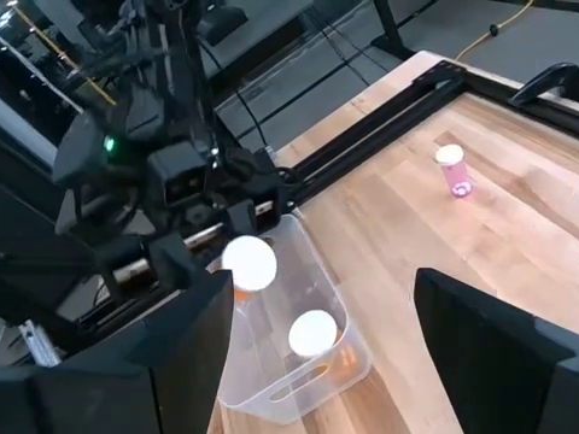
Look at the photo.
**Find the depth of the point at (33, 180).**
Somewhere near 283.1 centimeters.

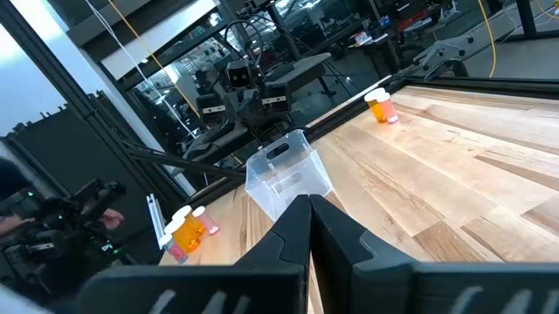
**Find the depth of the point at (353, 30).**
Somewhere near 345.5 centimeters.

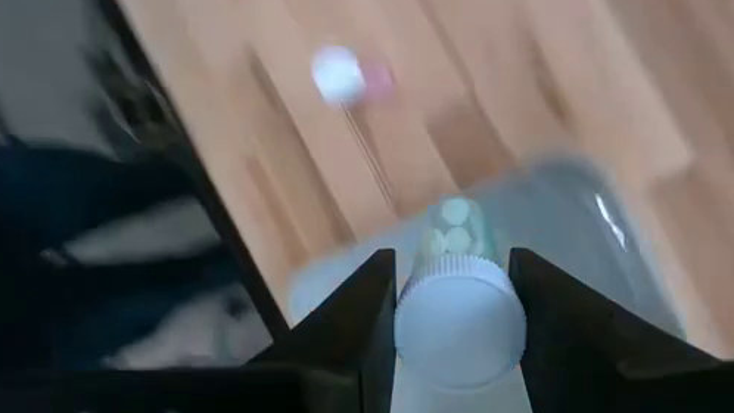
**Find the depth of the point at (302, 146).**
Somewhere near 37.0 centimeters.

